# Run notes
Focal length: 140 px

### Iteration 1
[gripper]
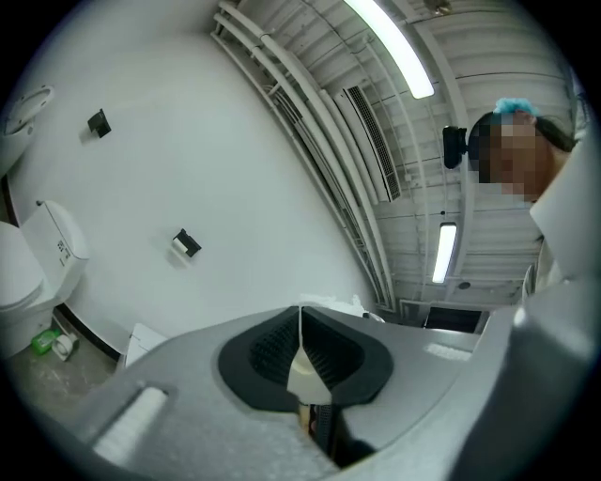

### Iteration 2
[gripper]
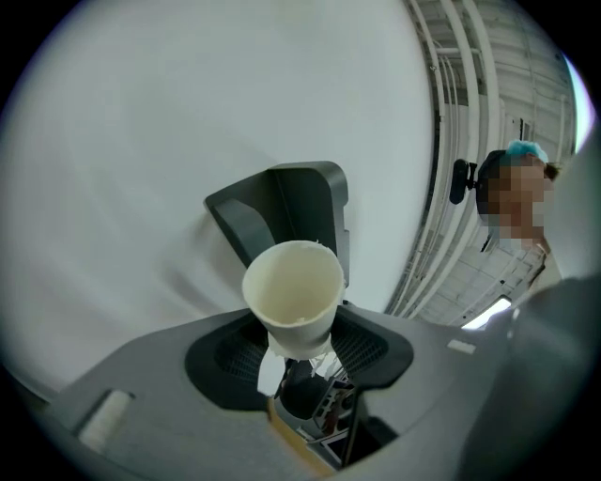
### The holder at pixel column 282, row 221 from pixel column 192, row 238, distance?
I'd say 0.11 meters.

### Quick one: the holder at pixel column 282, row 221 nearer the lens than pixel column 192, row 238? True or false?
false

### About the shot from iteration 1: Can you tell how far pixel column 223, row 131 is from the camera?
It's 1.03 meters away.

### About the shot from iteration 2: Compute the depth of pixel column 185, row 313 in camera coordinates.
Its depth is about 0.15 meters.

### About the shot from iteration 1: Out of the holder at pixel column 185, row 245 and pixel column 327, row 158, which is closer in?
The holder at pixel column 185, row 245 is closer to the camera.

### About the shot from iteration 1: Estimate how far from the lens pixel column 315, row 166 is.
Depth: 1.75 meters.

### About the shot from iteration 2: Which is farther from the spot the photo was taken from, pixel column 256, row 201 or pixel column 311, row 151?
Pixel column 311, row 151 is the more distant one.

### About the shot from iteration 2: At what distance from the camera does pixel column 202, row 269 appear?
The camera is 0.15 meters from pixel column 202, row 269.

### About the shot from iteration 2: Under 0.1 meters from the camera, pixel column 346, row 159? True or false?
false

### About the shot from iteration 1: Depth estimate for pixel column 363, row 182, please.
Approximately 1.61 meters.

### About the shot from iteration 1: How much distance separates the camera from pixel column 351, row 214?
2.10 meters, roughly.

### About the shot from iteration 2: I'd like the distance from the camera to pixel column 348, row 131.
Depth: 0.22 meters.

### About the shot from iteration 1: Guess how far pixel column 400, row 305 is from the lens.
Pixel column 400, row 305 sits about 3.22 meters away.

